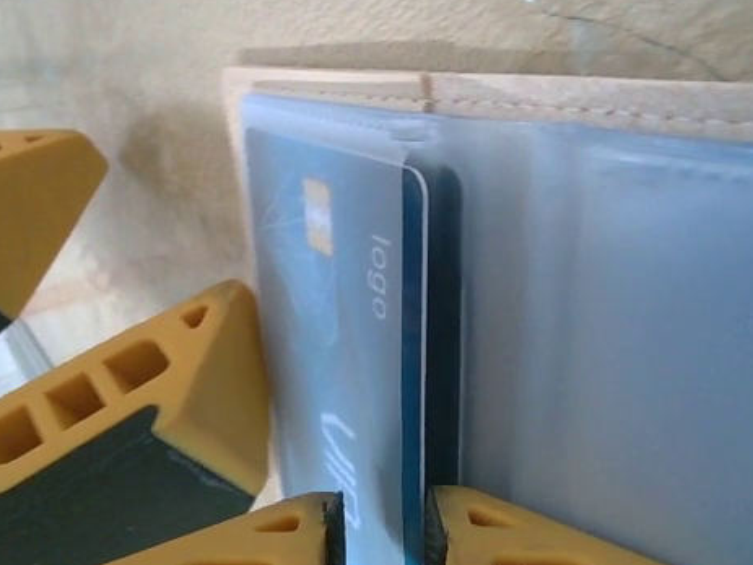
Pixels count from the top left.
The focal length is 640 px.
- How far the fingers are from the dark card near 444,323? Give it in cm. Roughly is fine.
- 3 cm.
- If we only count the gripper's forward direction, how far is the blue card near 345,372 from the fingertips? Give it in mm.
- 21 mm.
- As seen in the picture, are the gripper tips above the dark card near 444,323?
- No.
